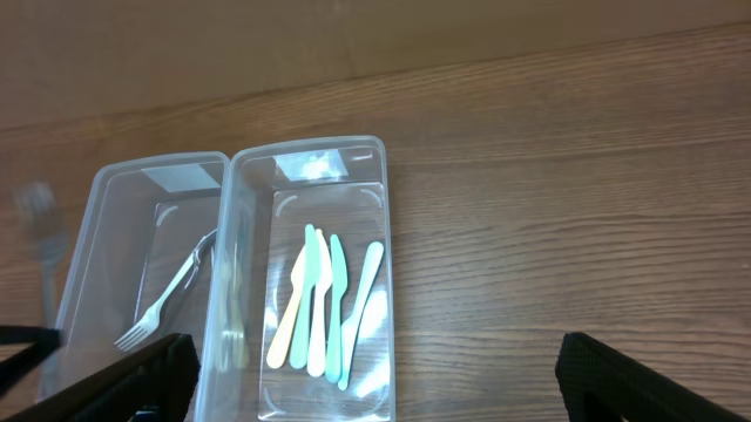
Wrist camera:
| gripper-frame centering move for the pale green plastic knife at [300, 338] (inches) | left: 3.4, then down: 10.1 |
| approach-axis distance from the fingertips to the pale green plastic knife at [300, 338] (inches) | 10.9 |
